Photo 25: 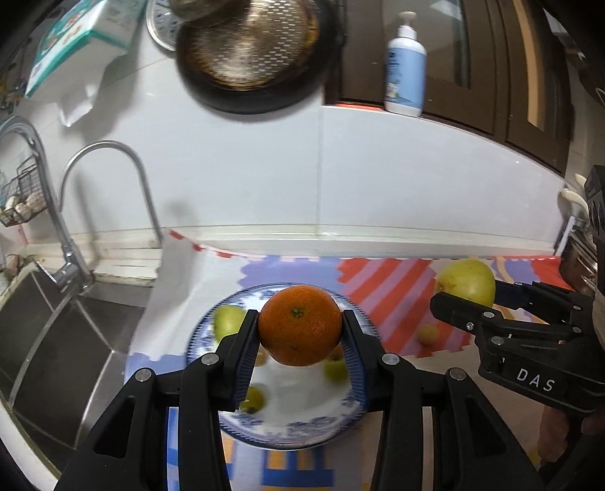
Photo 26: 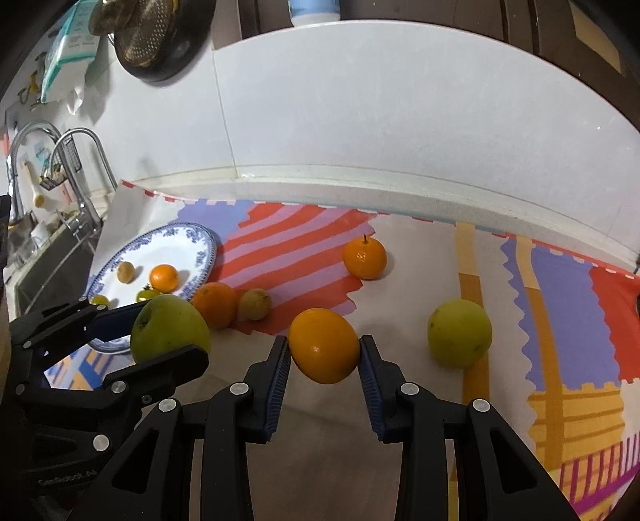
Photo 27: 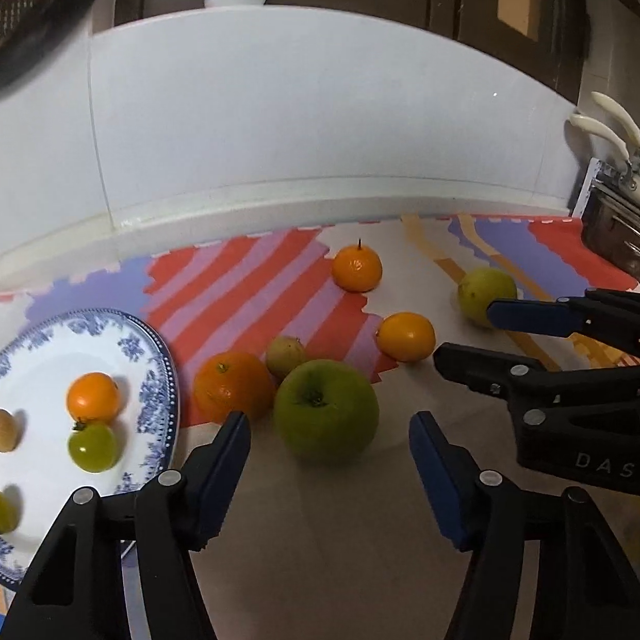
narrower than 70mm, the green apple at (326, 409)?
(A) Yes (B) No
A
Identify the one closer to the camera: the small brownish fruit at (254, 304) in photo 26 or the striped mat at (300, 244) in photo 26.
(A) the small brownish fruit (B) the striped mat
A
